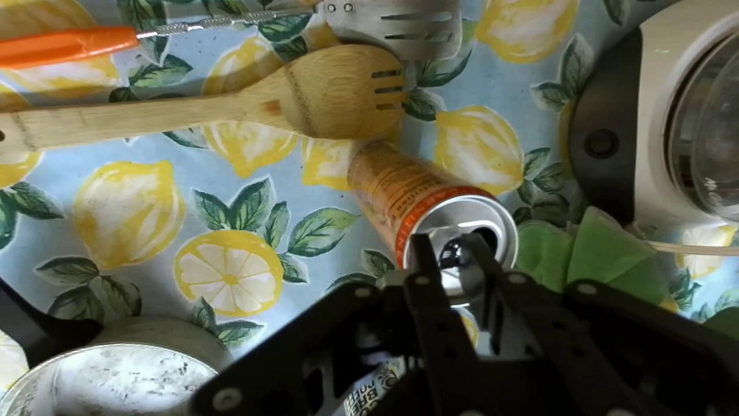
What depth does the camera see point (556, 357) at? The camera is 3 in from point (556, 357).
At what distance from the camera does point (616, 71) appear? It's about 13 in away.
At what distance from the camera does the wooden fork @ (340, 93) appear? Somewhere near 12 in.
